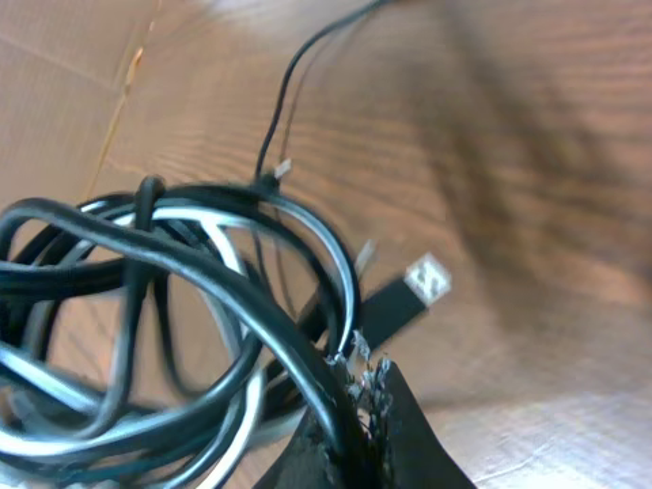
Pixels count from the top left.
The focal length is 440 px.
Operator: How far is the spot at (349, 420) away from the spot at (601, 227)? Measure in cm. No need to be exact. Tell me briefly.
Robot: About 14 cm, straight-line.
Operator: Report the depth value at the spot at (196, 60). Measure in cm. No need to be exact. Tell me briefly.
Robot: Approximately 56 cm.
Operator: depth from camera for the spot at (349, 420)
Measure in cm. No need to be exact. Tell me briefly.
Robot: Somewhere near 7 cm.
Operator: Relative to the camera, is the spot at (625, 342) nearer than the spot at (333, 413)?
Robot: no
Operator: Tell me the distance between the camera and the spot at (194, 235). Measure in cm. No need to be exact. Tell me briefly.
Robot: I'd estimate 15 cm.
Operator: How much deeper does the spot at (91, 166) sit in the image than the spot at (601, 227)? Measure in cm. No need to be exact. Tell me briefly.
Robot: By about 63 cm.
